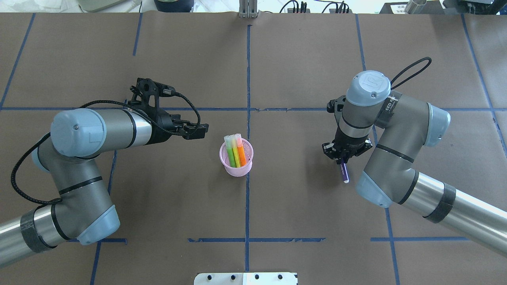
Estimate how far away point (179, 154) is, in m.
0.844
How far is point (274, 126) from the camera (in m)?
0.883
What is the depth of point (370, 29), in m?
1.018
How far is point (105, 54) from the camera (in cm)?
97.0
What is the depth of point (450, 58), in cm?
98.0
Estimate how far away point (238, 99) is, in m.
0.908
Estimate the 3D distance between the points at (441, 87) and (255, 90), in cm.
62.8
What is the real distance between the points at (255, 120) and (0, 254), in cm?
65.5
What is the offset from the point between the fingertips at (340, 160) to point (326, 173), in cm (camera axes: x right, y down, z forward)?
-4.4, 3.9, -0.5
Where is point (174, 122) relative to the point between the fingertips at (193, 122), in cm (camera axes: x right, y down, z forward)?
-2.1, 0.7, -9.2
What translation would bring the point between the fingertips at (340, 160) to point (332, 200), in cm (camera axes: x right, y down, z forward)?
-3.4, 11.3, -3.2
